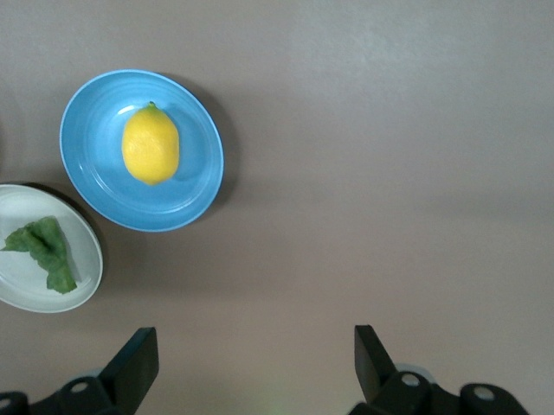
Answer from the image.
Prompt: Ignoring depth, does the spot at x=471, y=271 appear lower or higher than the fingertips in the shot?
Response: higher

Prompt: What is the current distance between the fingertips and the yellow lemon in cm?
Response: 26.3 cm

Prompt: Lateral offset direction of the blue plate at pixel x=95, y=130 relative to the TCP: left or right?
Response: left

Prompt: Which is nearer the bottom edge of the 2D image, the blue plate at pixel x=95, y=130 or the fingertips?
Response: the fingertips

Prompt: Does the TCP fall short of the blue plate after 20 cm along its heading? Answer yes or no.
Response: yes

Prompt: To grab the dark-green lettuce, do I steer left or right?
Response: left

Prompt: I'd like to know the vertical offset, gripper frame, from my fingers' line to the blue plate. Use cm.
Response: 12.6 cm up

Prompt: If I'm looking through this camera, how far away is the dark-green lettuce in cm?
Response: 44.8 cm

